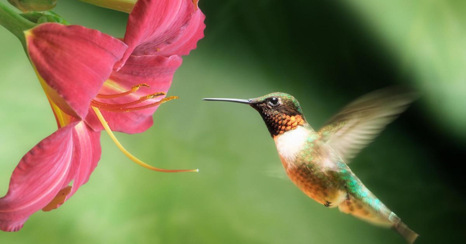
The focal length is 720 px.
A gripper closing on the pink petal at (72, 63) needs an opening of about 34 millimetres.
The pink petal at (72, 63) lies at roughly 277 millimetres from the camera.
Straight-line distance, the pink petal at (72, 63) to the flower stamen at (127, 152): 57 millimetres.
